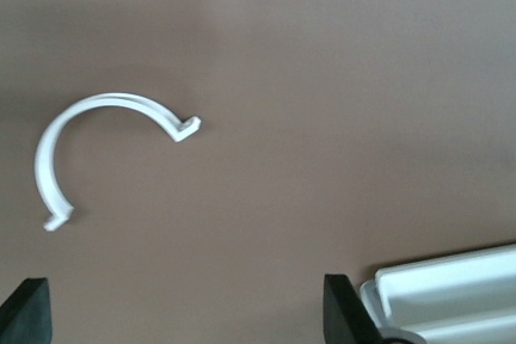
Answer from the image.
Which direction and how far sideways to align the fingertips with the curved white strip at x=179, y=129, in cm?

3.0 centimeters to the left.

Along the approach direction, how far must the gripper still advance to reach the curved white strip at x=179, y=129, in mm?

~311 millimeters.

